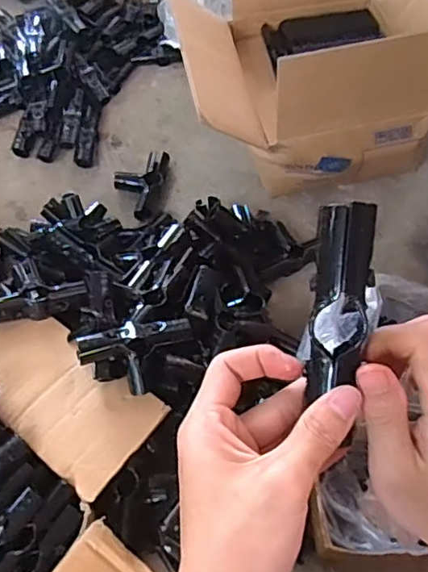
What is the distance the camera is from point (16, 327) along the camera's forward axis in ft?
2.39

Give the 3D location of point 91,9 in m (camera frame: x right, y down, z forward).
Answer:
(-0.255, -0.575, 1.196)

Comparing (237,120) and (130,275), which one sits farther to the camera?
(237,120)

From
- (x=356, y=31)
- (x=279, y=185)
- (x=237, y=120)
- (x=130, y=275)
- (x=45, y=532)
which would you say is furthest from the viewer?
(x=356, y=31)

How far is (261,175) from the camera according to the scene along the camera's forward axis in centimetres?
99.3

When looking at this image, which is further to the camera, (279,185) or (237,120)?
(279,185)

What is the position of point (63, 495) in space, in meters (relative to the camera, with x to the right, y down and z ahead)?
(-0.162, 0.225, 0.615)

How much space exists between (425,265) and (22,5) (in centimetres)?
102.3

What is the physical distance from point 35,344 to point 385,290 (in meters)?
0.47

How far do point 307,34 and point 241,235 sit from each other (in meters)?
0.47

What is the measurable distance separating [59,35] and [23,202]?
35.2 cm

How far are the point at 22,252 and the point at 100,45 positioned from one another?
1.625 ft

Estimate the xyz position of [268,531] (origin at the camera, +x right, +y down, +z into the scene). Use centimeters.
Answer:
(2.4, 10.8, 25.1)

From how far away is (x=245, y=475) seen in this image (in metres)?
0.28

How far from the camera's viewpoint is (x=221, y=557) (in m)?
0.25

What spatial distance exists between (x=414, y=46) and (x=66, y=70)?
24.39 inches

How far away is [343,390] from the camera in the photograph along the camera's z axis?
11.37 inches

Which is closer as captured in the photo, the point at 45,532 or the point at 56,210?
the point at 45,532

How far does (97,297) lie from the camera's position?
697 mm

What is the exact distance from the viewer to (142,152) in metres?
1.06

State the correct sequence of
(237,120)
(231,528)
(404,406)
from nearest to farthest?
(231,528) → (404,406) → (237,120)

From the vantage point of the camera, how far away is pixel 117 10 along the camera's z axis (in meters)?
1.22

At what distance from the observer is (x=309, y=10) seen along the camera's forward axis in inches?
42.48
